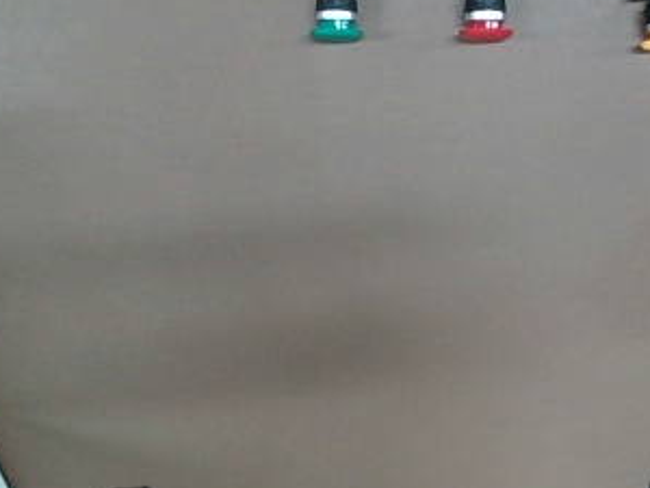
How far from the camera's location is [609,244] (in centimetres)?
61.0

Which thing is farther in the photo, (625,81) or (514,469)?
(514,469)

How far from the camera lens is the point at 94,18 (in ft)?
2.097

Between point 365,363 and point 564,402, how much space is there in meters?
0.159

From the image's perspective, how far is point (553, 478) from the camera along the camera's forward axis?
658 mm

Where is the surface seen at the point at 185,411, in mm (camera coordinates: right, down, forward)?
(-107, 131, 695)

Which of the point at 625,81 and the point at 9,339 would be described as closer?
the point at 625,81

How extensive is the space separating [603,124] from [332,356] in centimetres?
27.3

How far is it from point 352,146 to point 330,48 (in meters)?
0.073

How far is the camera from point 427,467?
0.673 m

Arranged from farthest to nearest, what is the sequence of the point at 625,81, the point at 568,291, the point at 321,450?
the point at 321,450 > the point at 568,291 > the point at 625,81

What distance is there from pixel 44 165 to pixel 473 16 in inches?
13.48

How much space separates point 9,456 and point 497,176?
0.450 metres

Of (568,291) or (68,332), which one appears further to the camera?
(68,332)

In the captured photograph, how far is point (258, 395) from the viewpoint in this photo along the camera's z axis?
2.238 ft

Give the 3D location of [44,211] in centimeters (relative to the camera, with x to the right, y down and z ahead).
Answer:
(-21.1, -2.6, 67.8)

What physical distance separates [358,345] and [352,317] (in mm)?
23

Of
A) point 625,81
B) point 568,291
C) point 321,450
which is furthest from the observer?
point 321,450

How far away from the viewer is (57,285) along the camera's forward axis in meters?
0.689

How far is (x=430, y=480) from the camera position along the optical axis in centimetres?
67.5

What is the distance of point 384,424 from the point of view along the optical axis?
671 mm

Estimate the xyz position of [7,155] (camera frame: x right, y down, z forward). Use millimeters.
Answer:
(-236, -68, 673)

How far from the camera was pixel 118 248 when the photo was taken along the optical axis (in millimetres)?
675
